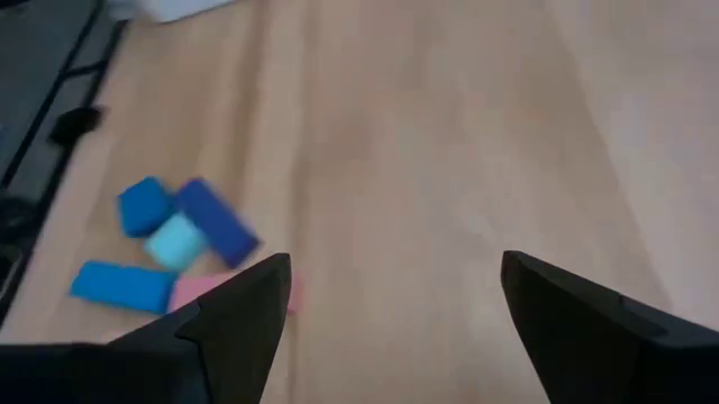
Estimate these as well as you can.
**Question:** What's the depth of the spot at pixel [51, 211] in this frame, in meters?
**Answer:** Close to 0.302 meters.

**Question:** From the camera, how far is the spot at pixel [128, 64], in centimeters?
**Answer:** I'd estimate 37.6 centimeters.

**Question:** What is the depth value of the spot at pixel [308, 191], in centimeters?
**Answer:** It's about 24.8 centimeters away.

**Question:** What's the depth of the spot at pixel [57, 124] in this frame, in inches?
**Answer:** The spot at pixel [57, 124] sits about 14.0 inches away.

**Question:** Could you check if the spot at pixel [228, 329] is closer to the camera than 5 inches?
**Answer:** Yes

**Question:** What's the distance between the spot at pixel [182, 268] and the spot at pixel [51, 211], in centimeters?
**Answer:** My estimate is 16.0 centimeters.

